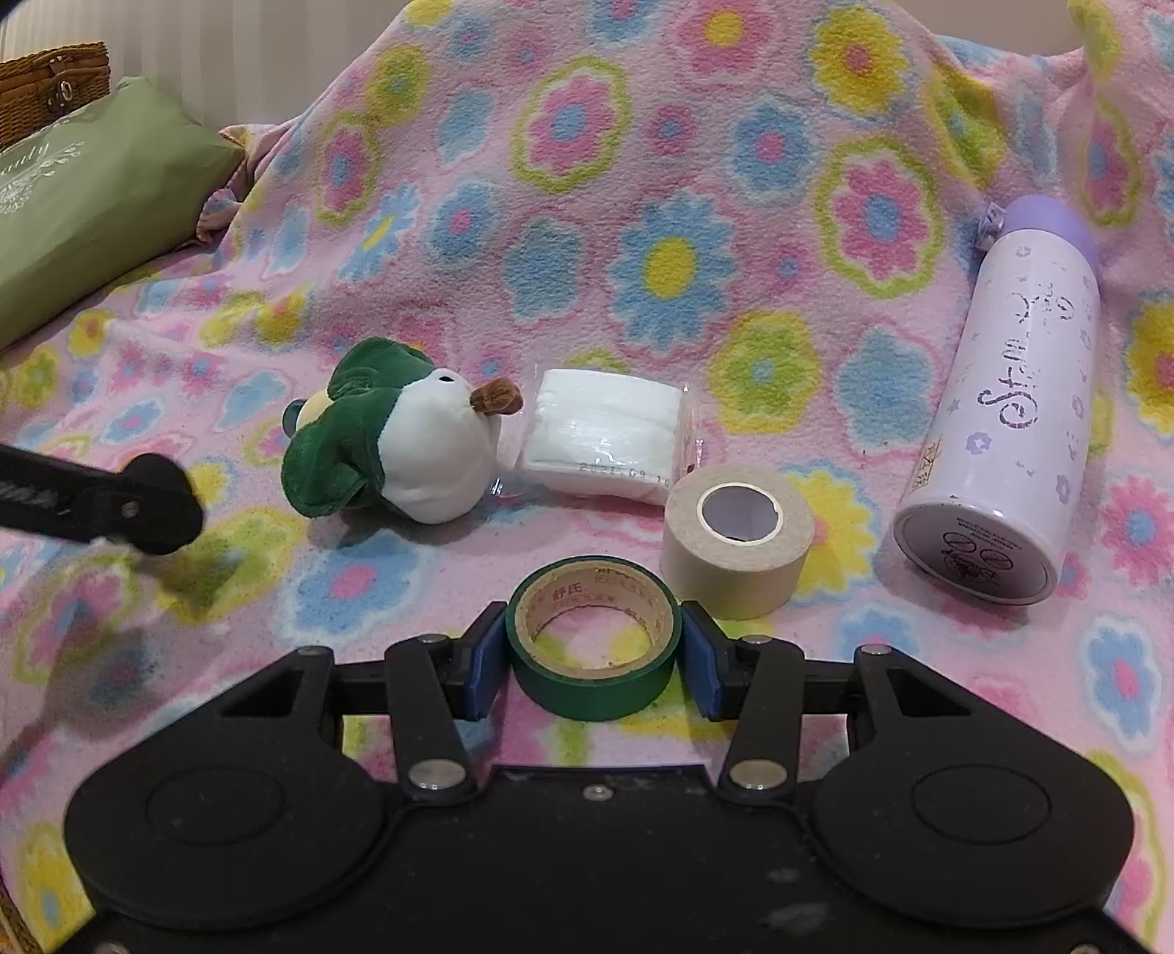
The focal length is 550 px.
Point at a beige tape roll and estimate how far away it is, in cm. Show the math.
Location: (734, 544)
Edge pixels: (663, 535), (810, 547)
Size in the image = sqrt((810 - 663)^2 + (547 - 535)^2) = 147 px
Physical size ≈ 4.5 cm
Depth = focal length * physical size / size in the image = 550 * 4.5 / 147 = 16.8 cm
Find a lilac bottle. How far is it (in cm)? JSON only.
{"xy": [1006, 419], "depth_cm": 13.6}
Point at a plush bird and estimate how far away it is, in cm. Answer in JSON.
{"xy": [397, 448], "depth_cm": 17.2}
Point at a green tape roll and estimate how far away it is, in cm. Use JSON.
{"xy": [595, 676], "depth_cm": 12.2}
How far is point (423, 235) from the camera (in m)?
0.281
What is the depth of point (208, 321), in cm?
32.9
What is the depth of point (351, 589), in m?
0.176
